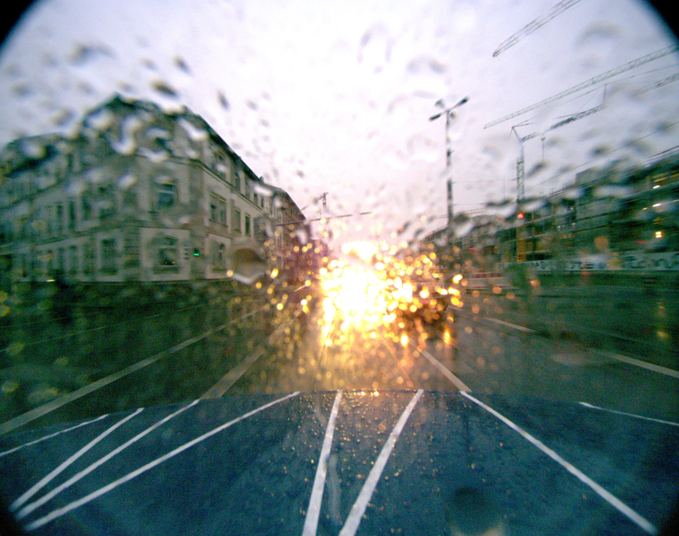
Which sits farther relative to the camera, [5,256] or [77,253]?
[5,256]

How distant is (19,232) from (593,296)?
157 feet

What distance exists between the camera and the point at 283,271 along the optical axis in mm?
38822

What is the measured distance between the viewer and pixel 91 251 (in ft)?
58.9

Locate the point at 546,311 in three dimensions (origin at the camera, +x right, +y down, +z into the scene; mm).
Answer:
(10457, 2067, 12126)

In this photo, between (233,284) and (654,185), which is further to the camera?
(654,185)

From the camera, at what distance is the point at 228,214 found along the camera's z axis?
20.5 metres

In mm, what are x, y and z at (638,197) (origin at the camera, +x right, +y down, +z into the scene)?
(46094, -11343, 36910)

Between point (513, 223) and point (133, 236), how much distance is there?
86613 mm

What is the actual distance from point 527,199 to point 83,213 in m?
82.8

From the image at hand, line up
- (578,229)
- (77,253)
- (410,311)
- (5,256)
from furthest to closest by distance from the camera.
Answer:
(578,229)
(5,256)
(77,253)
(410,311)

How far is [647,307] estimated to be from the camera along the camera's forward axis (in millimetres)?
11116

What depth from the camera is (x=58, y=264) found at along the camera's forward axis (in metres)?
20.5

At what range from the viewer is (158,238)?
50.2ft

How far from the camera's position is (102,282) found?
16.3m

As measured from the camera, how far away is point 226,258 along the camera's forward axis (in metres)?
20.2

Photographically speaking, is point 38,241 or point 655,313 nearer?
point 655,313

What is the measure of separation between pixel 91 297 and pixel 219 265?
8490 mm

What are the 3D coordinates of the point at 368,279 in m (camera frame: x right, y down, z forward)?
(3.17, 1.04, 26.75)

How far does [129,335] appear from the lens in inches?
572

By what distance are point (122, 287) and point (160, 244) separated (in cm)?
342

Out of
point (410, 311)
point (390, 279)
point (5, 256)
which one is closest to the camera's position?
point (410, 311)

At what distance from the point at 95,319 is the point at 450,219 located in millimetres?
25338
